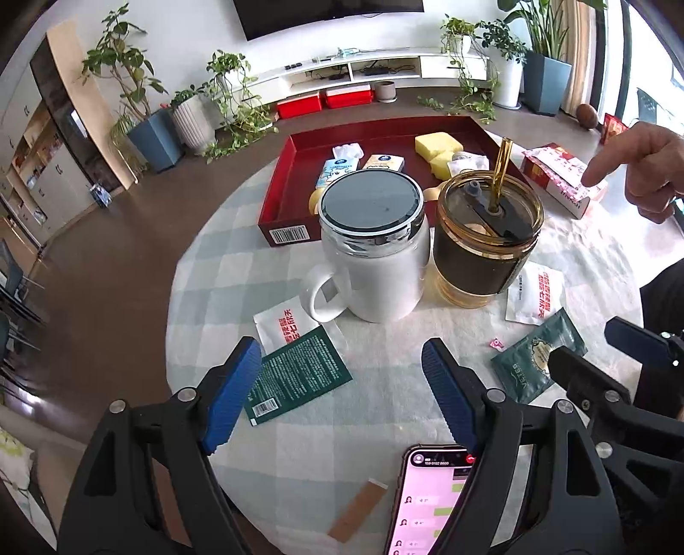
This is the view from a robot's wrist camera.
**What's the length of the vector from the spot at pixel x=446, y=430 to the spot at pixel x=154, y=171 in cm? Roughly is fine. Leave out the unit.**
280

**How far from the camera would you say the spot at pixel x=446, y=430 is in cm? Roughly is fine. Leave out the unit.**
18

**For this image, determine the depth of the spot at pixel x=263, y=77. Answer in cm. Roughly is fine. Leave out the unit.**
144

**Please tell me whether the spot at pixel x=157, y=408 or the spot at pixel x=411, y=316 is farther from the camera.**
spot at pixel x=411, y=316

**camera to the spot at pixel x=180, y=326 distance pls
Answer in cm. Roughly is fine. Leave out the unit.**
29

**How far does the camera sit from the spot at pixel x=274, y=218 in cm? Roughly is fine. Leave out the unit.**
35

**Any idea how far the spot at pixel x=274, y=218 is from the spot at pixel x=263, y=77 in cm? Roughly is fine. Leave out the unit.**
176

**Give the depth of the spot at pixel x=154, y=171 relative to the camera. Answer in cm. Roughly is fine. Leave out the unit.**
195

